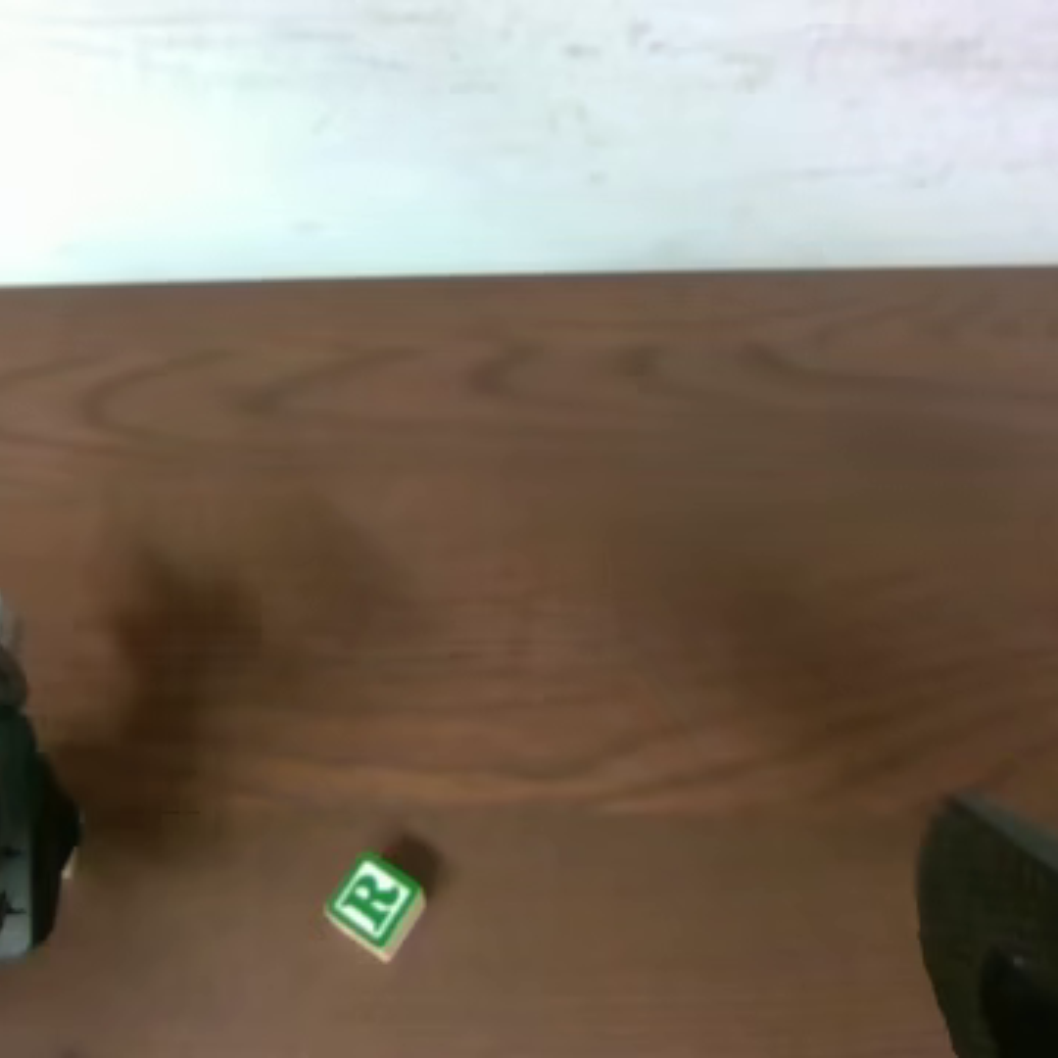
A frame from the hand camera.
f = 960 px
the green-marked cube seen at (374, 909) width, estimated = 3.2 cm
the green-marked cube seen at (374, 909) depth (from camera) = 38.8 cm
